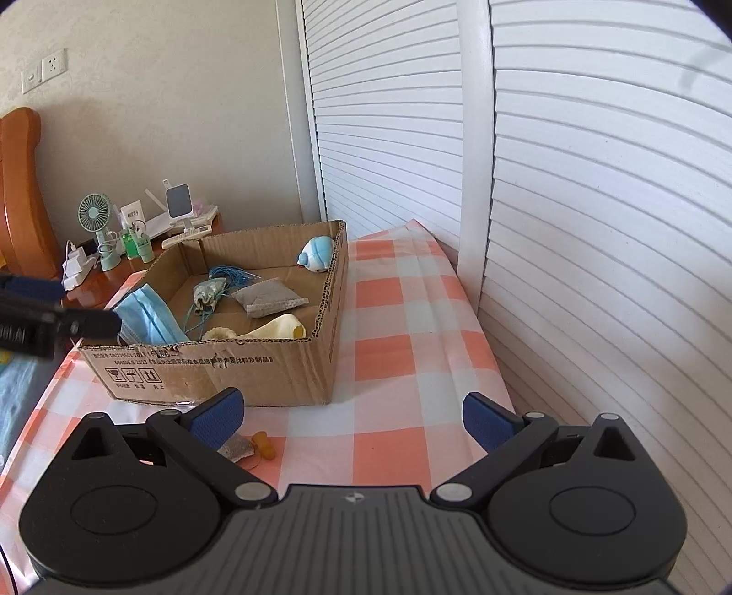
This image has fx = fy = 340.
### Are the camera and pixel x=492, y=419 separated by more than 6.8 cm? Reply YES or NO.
YES.

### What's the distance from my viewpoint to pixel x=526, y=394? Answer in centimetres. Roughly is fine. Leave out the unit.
39

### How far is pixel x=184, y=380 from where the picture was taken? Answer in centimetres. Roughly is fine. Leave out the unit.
27

